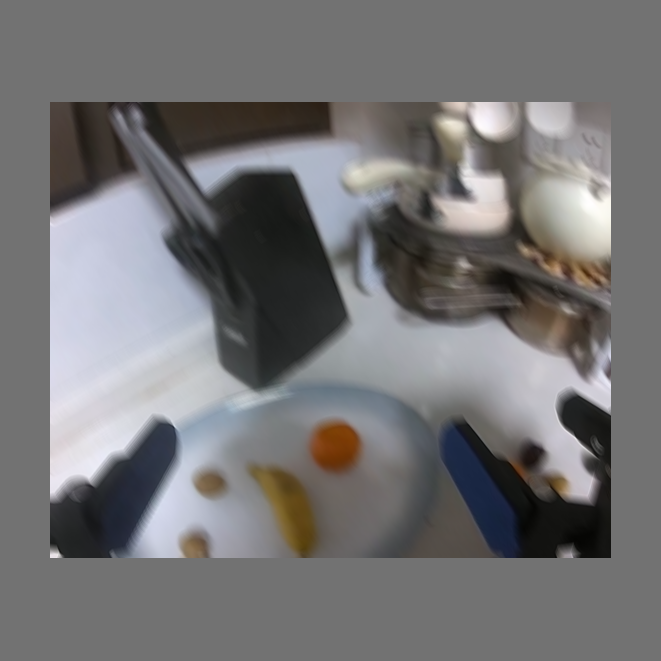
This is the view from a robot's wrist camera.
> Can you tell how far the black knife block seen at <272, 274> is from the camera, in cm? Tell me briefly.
Maybe 30.4 cm.
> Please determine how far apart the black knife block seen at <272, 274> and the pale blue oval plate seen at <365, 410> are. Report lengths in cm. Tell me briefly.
Approximately 16.6 cm.
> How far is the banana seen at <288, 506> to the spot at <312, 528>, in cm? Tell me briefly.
Estimated: 2.7 cm.
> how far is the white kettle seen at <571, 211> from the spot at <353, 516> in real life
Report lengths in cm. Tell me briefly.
~41.3 cm
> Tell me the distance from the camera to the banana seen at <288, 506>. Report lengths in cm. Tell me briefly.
Looks like 22.8 cm.
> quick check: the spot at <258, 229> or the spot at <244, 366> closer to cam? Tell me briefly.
the spot at <258, 229>
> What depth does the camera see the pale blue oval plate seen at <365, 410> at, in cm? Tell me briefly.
32.4 cm or so.
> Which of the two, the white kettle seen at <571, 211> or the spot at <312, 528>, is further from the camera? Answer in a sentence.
The white kettle seen at <571, 211> is deeper.
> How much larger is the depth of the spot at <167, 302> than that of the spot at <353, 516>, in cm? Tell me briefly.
Just about 11.1 cm.
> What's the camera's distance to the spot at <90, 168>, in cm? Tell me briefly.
Approximately 24.7 cm.
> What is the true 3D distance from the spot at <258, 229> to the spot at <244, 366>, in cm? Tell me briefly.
Estimated: 16.3 cm.
